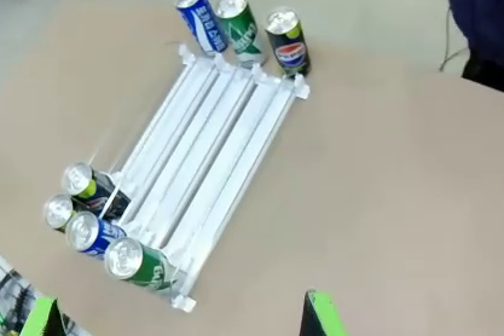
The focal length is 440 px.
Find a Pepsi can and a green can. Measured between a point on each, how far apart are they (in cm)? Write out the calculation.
Pepsi can: at (193, 6), depth ≈ 66.2 cm
Green can: at (238, 24), depth ≈ 62.9 cm
Difference in the image plane ≈ 7.8 cm
Depth difference = 66.2 − 62.9 = 3.3 cm
Straight-line distance = √(difference in the image plane² + depth difference²) = √(7.8² + 3.3²) = 8.5 cm
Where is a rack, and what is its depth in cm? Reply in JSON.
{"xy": [185, 175], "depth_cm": 68.0}
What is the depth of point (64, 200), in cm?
60.1
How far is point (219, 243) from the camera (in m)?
0.62
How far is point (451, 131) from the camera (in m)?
0.55
